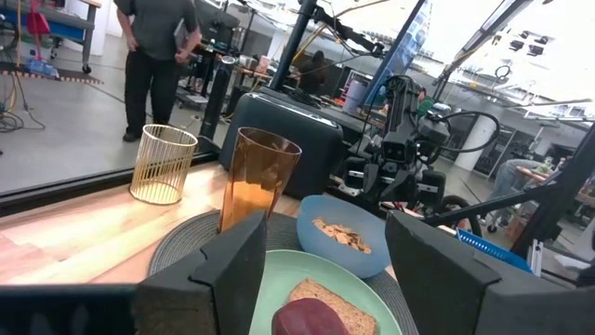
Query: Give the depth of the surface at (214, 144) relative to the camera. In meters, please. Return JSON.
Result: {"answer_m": 0.736}
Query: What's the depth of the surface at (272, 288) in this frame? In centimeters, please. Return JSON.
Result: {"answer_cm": 36.1}
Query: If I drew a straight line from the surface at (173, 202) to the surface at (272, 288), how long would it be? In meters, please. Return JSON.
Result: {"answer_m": 0.223}
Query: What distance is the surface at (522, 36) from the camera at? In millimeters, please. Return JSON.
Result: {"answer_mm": 4193}
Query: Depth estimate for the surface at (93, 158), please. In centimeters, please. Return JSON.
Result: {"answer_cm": 237.1}
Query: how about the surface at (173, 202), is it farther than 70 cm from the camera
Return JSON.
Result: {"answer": false}
